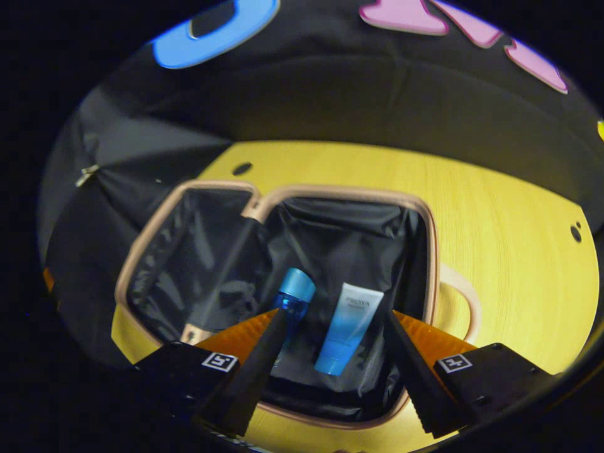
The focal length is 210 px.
Prompt: Find the depth of point (397, 151).
Response: That's 38.4 centimetres.

Prompt: Point (426, 327) vs point (292, 331), which is nearer the lens?
Response: Looks like point (426, 327).

Prompt: Find out if point (236, 251) is farther than 10 centimetres from the camera
Response: Yes.

Prompt: Is it the case that point (339, 141) is closer to the camera than point (193, 185)?
Response: No.

Prompt: How far into the scene is point (293, 214), counting from the camera?
Response: Maybe 30.6 centimetres.

